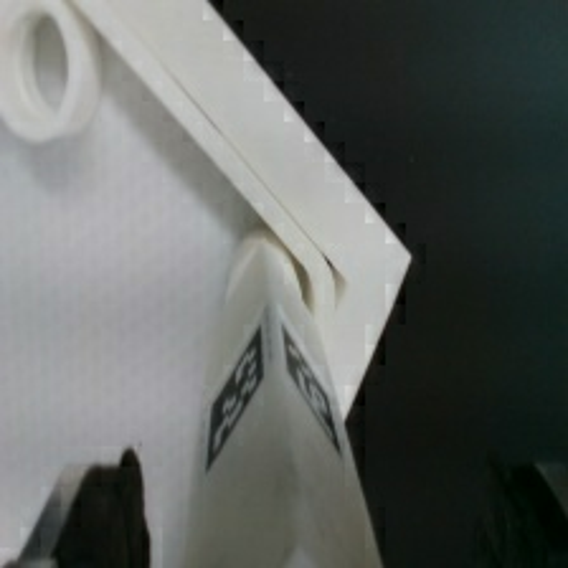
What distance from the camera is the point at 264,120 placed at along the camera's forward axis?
15.7cm

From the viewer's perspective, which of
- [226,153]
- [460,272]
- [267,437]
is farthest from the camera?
[460,272]

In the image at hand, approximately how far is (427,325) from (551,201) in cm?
7.1

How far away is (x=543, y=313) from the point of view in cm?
21.2

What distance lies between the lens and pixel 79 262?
0.183 metres

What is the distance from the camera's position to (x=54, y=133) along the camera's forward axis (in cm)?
15.3

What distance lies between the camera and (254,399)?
85 millimetres

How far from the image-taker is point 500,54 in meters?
0.191

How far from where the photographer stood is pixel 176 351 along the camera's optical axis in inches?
7.61

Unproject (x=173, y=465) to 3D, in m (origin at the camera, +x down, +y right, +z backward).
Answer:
(0.052, -0.057, -0.201)

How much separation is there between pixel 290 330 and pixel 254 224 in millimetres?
89

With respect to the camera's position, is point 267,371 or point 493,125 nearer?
point 267,371

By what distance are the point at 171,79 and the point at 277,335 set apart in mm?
87

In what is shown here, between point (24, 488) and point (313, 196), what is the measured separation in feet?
0.528

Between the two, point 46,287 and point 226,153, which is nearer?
point 226,153

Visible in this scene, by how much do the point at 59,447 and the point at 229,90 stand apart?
129 millimetres

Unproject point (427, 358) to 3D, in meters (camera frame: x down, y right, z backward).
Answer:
(0.023, 0.072, -0.209)

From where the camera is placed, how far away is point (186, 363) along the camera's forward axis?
0.195m

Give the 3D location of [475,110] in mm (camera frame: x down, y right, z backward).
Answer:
(-46, 90, -193)

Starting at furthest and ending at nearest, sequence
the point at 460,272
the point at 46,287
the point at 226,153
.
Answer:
the point at 460,272
the point at 46,287
the point at 226,153

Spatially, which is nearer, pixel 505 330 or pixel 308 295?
pixel 308 295

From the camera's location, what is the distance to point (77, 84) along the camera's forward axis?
5.92 inches

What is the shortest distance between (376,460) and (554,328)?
0.335 ft
